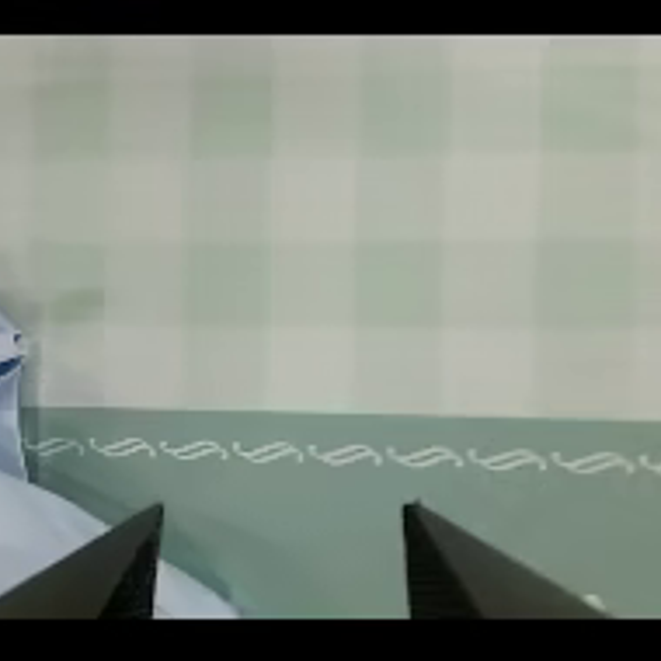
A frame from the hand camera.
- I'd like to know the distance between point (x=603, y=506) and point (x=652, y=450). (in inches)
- 1.2 inches
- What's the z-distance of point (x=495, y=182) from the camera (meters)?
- 0.364 meters
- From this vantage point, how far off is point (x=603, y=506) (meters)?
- 0.341 meters
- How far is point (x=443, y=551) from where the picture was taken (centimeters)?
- 16.4 centimeters
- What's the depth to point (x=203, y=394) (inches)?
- 14.5 inches
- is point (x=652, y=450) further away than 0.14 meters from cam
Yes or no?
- Yes
